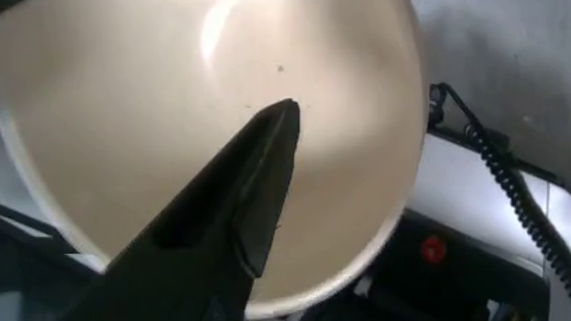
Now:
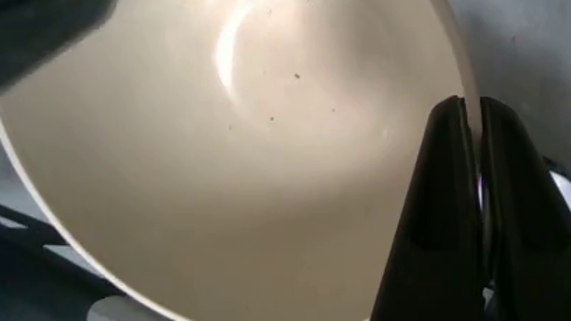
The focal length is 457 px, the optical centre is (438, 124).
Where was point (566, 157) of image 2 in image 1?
[568, 170]
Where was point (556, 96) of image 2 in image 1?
[558, 111]
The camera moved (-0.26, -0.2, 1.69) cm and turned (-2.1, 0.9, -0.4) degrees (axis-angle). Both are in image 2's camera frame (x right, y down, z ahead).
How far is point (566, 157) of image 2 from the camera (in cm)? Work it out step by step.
In image 1: (568, 170)
Lens distortion: small
With the camera's turn undone = (568, 170) rotated by (2.1, -0.9, 0.4) degrees = (560, 154)
Disparity in x = 560 - 566 = -6 px, too small to triangulate
Depth: about 70.8 cm
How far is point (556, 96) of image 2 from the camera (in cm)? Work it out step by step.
In image 1: (558, 111)
Lens distortion: small
With the camera's turn undone = (558, 111) rotated by (2.1, -0.9, 0.4) degrees = (551, 95)
Disparity in x = 551 - 556 = -5 px, too small to triangulate
Depth: about 70.3 cm
